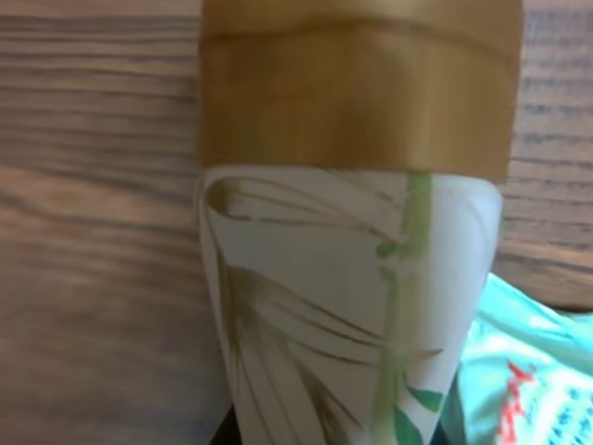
Q1. From where this photo was taken, how far away is the spot at pixel 562,44?
a: 13.1 cm
b: 20.2 cm
A1. a

Q2. How far does the spot at pixel 164,161 lie from the point of view of this shot?
a: 23.6 cm
b: 14.6 cm
A2. b

Q3. How far is the spot at pixel 49,201 away from the spot at pixel 164,356?
a: 3.7 cm
b: 6.1 cm
c: 2.2 cm
A3. b

Q4. Measure how far the spot at pixel 174,439 and the spot at pixel 164,161 are from each other.
a: 9.3 cm
b: 17.8 cm
A4. a

Q5. How much distance separates the camera from the spot at pixel 174,439?
a: 16.0 cm
b: 29.5 cm
c: 54.4 cm
d: 100.4 cm
A5. a

